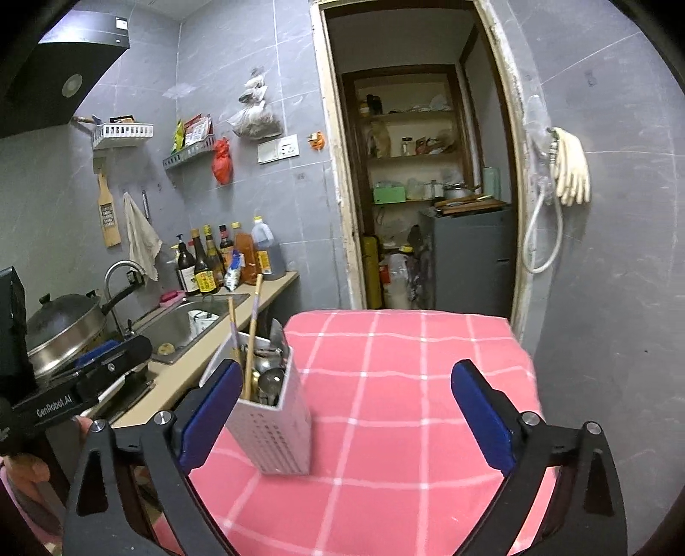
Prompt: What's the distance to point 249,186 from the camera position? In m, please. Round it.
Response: Roughly 0.97 m.

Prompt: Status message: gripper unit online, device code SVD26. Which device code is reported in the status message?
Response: SVD26

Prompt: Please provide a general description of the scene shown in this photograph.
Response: The photograph shows a kitchen with grey walls, a sink set into a counter, and a table covered with a checked cloth. Bottles stand on the counter, and an open doorway leads to a storage area with shelves. Parts of a gripper are visible in the foreground.

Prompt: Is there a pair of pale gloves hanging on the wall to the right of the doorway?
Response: Yes, there is.

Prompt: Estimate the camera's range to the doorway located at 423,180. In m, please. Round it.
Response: It's roughly 2.02 m from the lens.

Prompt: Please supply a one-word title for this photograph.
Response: Kitchen

